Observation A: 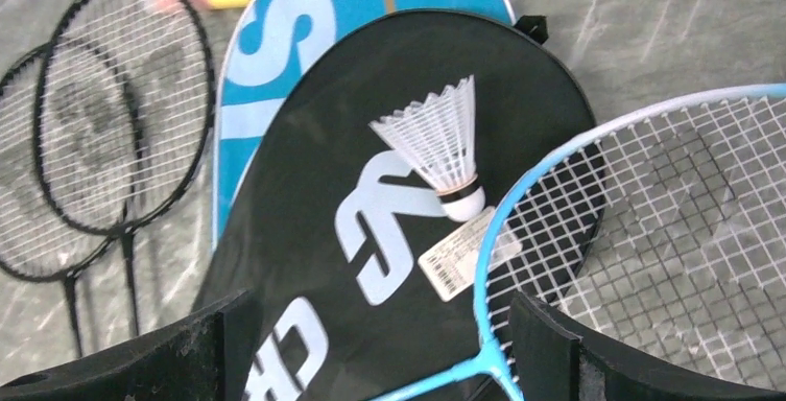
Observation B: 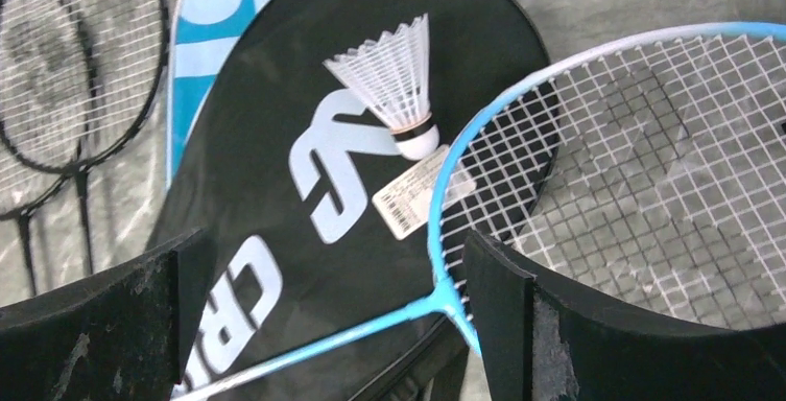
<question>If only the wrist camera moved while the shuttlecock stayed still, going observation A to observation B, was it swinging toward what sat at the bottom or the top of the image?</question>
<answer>The bottom.</answer>
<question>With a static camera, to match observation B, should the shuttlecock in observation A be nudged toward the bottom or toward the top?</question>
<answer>Toward the top.</answer>
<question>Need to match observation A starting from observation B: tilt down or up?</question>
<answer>Up.</answer>
